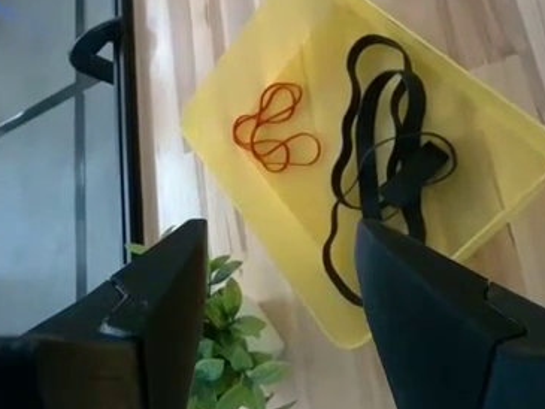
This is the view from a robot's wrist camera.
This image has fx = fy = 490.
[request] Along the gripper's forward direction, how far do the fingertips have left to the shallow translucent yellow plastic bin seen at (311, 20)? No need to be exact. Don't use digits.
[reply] Thirty-six centimetres
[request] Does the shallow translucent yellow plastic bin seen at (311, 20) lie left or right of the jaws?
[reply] Right
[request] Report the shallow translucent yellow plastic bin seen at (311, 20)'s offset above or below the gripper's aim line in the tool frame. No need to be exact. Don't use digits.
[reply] Up: three centimetres
